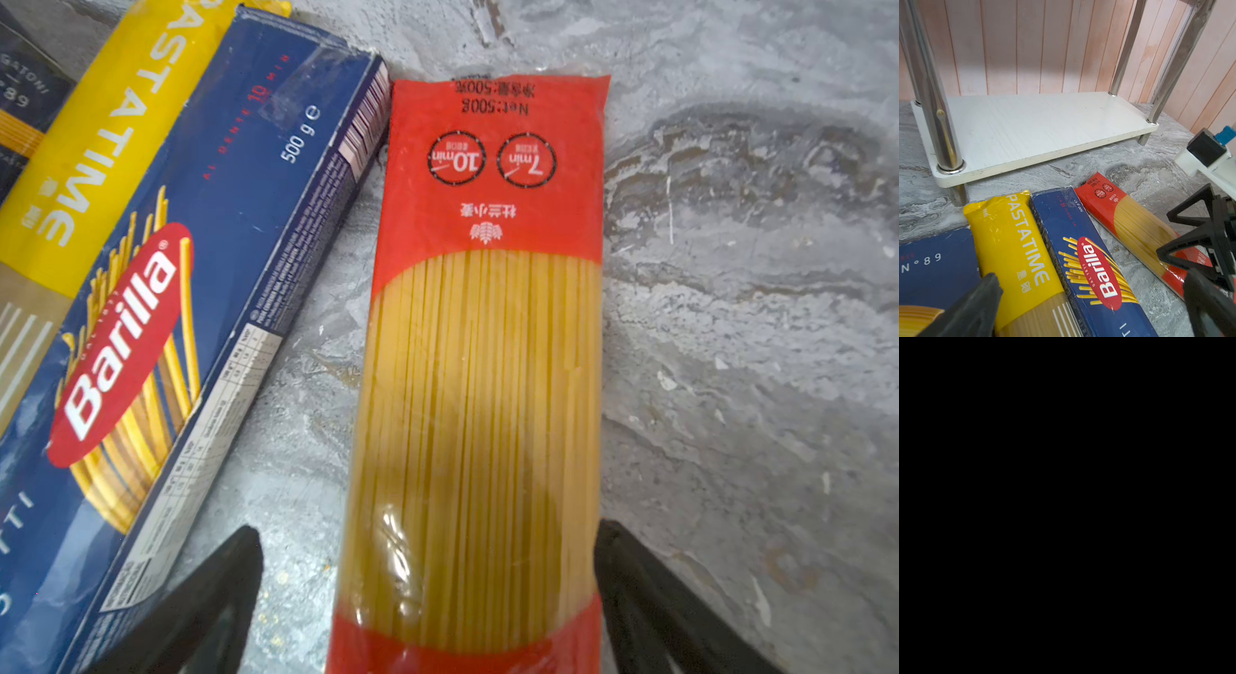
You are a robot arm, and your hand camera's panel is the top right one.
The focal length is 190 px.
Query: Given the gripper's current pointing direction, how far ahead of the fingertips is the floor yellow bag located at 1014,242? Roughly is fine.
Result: 0.11 metres
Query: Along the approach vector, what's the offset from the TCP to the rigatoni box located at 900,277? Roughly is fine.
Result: 0.04 metres
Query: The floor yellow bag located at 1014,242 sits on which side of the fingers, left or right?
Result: Left
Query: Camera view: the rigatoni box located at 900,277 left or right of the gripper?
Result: Left
